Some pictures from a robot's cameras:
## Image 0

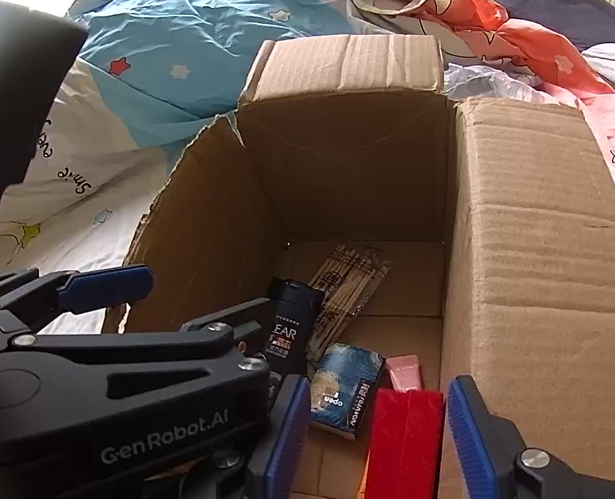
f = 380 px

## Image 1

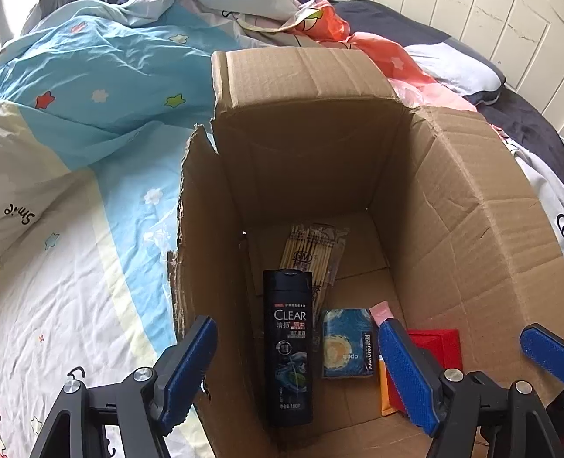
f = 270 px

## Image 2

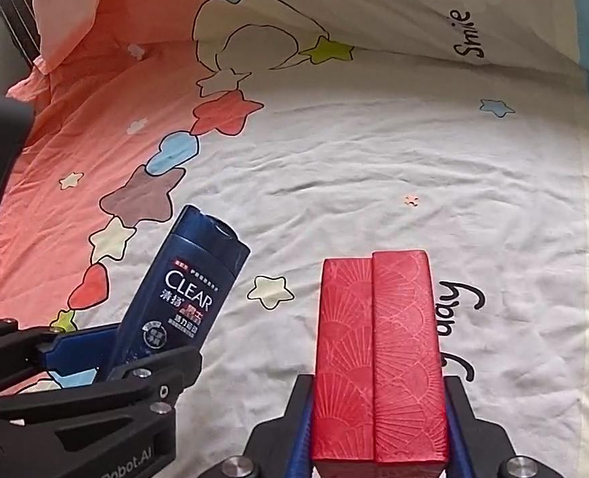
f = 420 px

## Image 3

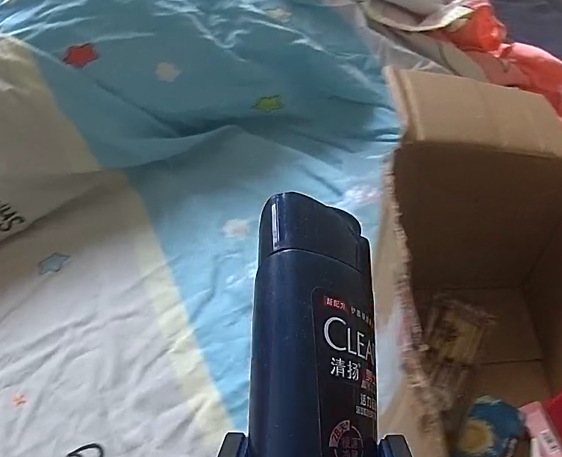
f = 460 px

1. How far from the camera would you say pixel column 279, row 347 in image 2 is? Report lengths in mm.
The camera depth at pixel column 279, row 347 in image 2 is 275 millimeters.
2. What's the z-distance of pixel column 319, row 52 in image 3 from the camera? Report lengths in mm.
In camera coordinates, pixel column 319, row 52 in image 3 has a depth of 521 millimeters.
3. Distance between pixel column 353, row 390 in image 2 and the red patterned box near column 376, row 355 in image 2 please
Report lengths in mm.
The direct distance between pixel column 353, row 390 in image 2 and the red patterned box near column 376, row 355 in image 2 works out to 12 millimeters.
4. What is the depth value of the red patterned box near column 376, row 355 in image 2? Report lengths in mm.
The camera's distance to the red patterned box near column 376, row 355 in image 2 comes out to 107 millimeters.
